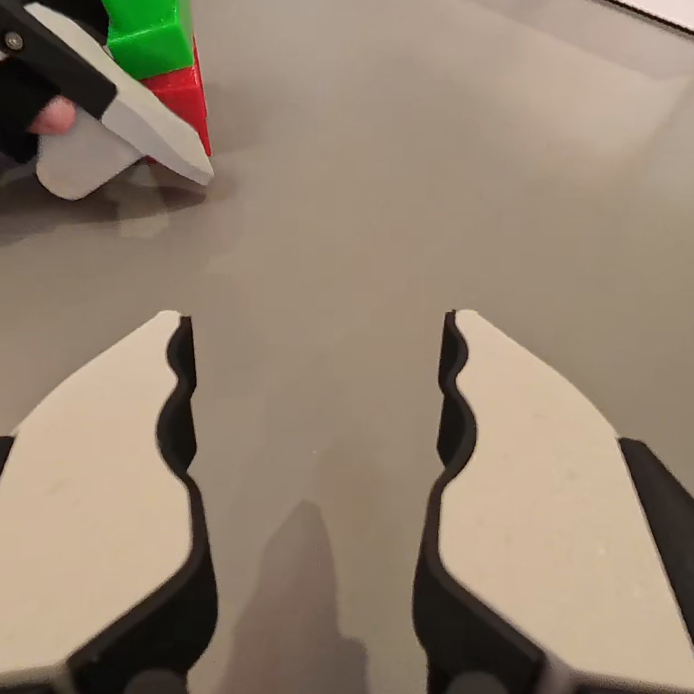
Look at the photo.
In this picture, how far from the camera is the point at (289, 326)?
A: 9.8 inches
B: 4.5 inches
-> A
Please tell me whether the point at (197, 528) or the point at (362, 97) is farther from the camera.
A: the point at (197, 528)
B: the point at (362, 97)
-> B
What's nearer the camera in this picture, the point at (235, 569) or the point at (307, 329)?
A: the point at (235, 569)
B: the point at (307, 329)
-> A
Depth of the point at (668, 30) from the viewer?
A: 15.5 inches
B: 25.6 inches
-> A
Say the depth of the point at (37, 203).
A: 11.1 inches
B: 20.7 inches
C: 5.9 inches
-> A
